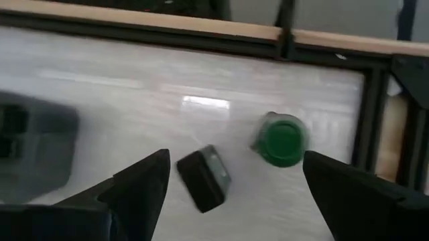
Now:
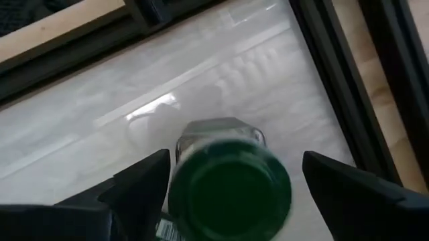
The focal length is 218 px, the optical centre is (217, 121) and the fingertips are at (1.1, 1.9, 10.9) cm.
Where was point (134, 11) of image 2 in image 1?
[278, 45]
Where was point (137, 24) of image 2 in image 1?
[274, 52]
